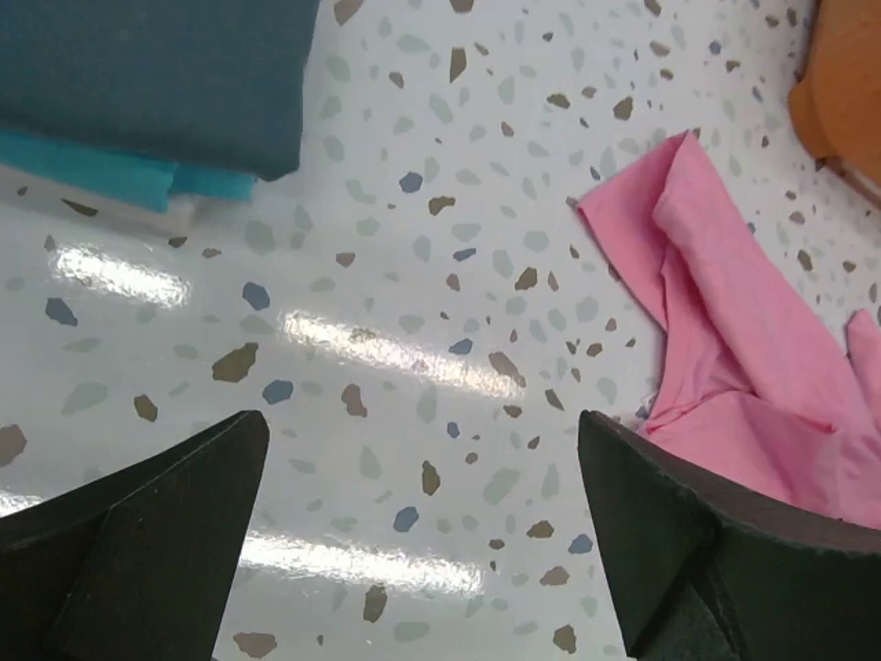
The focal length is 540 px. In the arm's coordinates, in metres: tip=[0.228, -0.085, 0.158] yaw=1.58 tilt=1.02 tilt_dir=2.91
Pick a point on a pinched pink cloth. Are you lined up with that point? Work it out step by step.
Pinched pink cloth: pixel (763, 402)
Spot straight below the gripper: (325, 415)
Offset right in the image ≈ 0.325 m
Offset up in the image ≈ 0.009 m
Image right, in the arm's axes = (cos(yaw), sin(yaw)) = (cos(1.58), sin(1.58)) = (-0.009, 1.000)
Image up, in the arm's axes = (-sin(yaw), cos(yaw)) = (-1.000, -0.009)
Move = offset right · image right + offset up · image up = 0.325 · (-0.009, 1.000) + 0.009 · (-1.000, -0.009) = (-0.012, 0.325) m
Target = tip + move = (0.228, -0.085) + (-0.012, 0.325) = (0.216, 0.240) m
Length of the move = √((-0.012)² + 0.325²) = 0.325 m
Lined up (within 0.02 m)? 0.325 ≥ 0.02, so no
